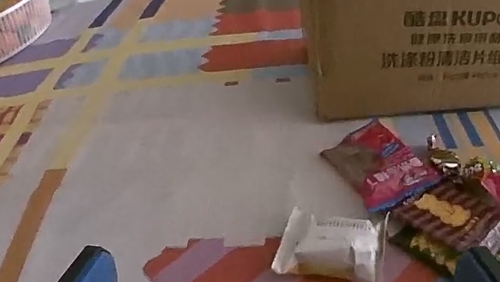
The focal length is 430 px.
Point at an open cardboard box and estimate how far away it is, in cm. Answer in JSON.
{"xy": [441, 18], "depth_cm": 28.8}
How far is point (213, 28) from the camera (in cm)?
52.4
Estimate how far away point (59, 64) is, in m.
0.50
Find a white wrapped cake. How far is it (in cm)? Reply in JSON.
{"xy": [331, 244], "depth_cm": 22.6}
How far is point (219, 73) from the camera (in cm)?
43.2
